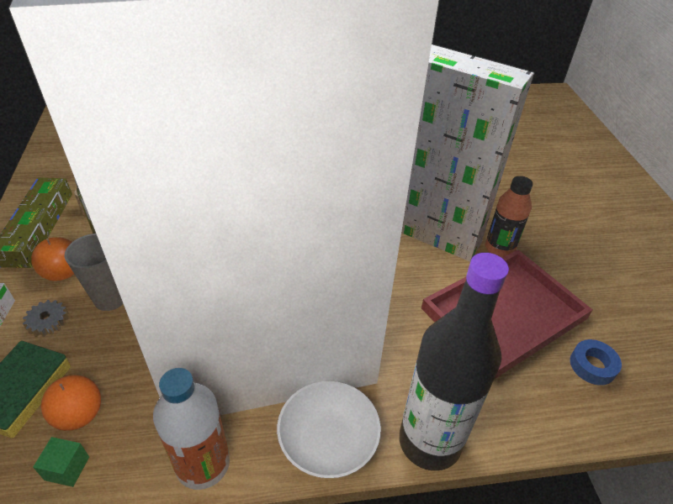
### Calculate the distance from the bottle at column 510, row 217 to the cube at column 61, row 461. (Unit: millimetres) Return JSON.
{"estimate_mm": 664}

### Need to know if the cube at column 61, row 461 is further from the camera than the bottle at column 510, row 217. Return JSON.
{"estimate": false}

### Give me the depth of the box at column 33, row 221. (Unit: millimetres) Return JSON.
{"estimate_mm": 838}

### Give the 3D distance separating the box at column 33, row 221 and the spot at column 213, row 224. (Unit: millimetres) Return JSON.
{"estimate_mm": 541}

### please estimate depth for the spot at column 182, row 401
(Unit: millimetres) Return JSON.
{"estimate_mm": 492}

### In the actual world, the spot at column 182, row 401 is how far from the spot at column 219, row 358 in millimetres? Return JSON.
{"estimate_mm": 88}

